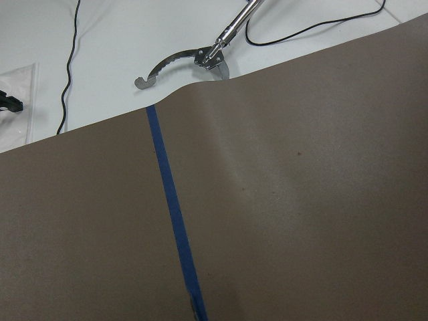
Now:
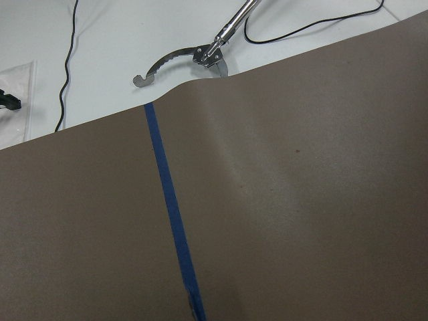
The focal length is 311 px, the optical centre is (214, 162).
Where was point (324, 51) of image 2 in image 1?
[325, 53]
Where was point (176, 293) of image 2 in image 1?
[179, 295]
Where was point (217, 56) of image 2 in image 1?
[218, 58]
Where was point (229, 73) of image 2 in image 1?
[231, 76]
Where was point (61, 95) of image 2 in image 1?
[63, 97]
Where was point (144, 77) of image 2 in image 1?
[145, 79]
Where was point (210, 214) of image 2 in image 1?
[212, 217]
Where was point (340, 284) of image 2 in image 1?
[342, 287]
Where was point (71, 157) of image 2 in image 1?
[73, 159]
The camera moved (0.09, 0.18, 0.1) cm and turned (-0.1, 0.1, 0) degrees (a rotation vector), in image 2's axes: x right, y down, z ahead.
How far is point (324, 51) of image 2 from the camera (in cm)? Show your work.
In image 1: (325, 53)
Lens distortion: small
Without the rotation = (325, 53) rotated by (0.1, -0.1, 0) degrees = (324, 52)
Parallax in y = 52 - 51 = 1 px, too small to triangulate
Depth by eye ≈ 34.1 cm
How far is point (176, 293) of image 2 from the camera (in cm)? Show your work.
In image 1: (179, 295)
Lens distortion: small
Without the rotation = (179, 295) rotated by (0.1, -0.1, 0) degrees = (178, 294)
Parallax in x = 178 - 176 = 2 px, too small to triangulate
Depth by eye ≈ 23.2 cm
